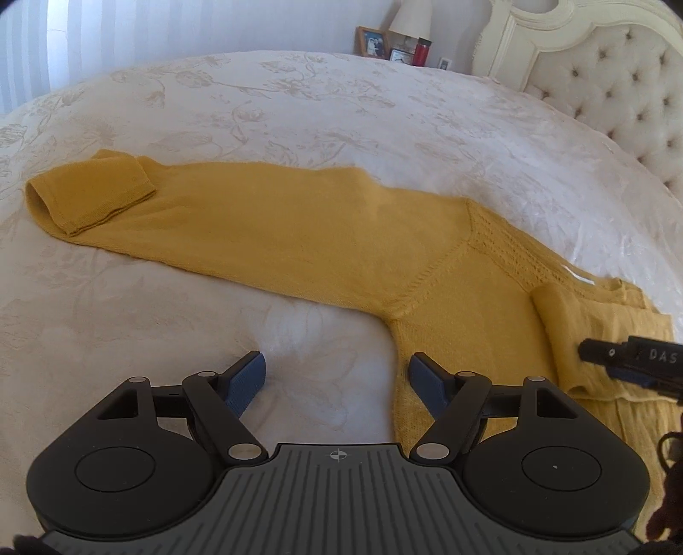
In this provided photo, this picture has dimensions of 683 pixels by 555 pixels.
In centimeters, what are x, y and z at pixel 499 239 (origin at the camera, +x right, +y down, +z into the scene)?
(14.4, -3.9, 25.5)

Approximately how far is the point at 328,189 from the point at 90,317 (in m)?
0.19

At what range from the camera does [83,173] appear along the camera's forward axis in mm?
172

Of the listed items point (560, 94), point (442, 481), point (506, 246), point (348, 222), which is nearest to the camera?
point (442, 481)

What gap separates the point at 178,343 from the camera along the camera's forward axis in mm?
134

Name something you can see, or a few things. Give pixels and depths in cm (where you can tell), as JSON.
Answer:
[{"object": "red container", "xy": [422, 52], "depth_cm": 102.7}, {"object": "tufted cream headboard", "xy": [618, 77]}, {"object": "mustard yellow knit sweater", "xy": [298, 230], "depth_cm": 20.1}, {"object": "lamp", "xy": [412, 18], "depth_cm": 103.3}, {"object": "white floral bedspread", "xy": [298, 106], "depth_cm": 35.4}, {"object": "cuff", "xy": [89, 192], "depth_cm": 17.3}]

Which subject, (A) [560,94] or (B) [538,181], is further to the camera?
(A) [560,94]

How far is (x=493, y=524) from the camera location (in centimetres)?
3.7

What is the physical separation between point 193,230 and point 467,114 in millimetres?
587

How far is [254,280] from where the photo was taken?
6.62 inches

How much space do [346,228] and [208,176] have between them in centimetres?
11.9

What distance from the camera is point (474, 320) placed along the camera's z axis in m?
0.19

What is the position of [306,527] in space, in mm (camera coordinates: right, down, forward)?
(-5, 40, 40)

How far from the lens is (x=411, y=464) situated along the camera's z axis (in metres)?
0.06

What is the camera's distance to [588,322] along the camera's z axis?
0.21 metres

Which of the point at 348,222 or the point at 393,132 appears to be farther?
the point at 393,132

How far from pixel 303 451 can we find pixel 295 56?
0.63 m

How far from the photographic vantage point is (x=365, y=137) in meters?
0.33
